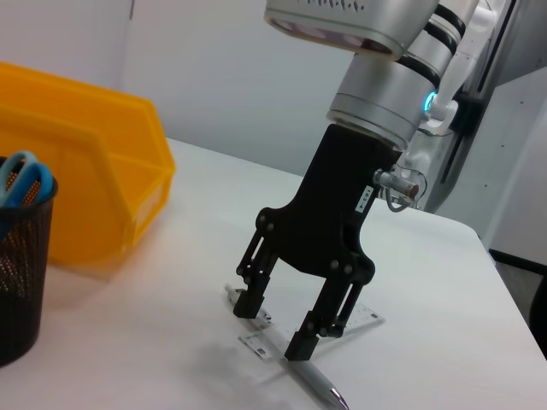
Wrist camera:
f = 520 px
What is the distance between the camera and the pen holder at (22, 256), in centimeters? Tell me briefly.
The depth is 29.2 cm.
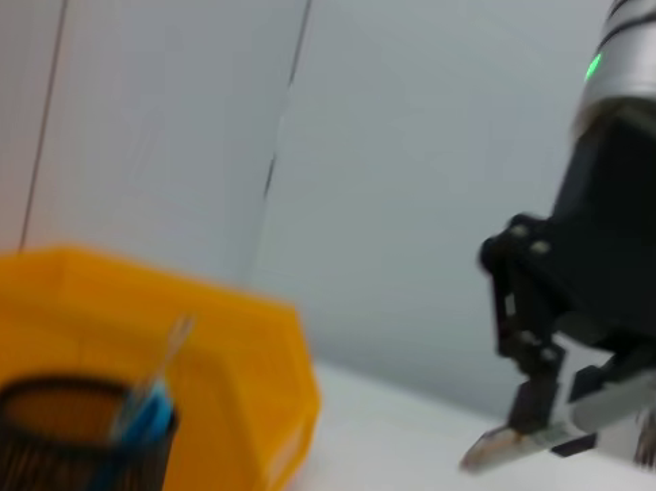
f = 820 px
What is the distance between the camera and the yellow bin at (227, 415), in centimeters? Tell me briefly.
The depth is 45.0 cm.
